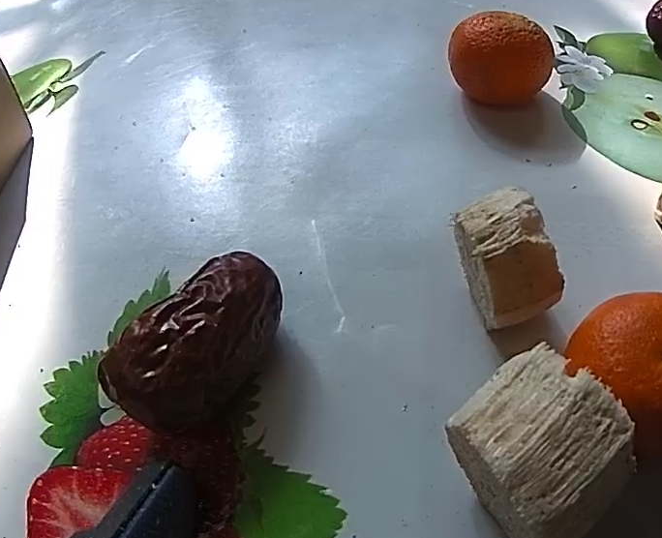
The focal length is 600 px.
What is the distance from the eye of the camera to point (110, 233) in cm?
16.8

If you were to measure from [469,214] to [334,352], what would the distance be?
0.043 meters

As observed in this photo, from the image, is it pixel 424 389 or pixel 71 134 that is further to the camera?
pixel 71 134

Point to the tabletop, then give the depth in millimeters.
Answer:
[257, 142], 182 millimeters

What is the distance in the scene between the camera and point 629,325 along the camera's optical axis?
0.097 m

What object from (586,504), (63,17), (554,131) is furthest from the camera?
(63,17)

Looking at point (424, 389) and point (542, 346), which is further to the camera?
point (424, 389)

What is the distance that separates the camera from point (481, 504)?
105 mm

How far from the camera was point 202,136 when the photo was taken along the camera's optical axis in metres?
0.190

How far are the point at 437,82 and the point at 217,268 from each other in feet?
0.351

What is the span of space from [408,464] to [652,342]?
0.174ft

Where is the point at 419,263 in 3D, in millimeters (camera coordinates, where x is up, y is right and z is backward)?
(1, 21, -144)

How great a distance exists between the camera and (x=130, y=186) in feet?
0.592

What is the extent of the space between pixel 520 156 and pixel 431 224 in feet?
0.121

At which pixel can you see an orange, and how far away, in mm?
(647,369), 91 mm

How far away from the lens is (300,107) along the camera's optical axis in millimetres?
191

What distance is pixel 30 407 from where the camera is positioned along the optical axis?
13.6 cm

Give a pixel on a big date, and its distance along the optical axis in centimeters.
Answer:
(194, 341), 11.3 centimeters

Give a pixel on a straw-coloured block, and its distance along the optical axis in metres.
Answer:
(539, 453), 0.083 metres

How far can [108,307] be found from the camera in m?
0.151

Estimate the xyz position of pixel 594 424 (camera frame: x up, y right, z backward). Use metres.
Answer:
(-0.025, 0.041, -0.084)
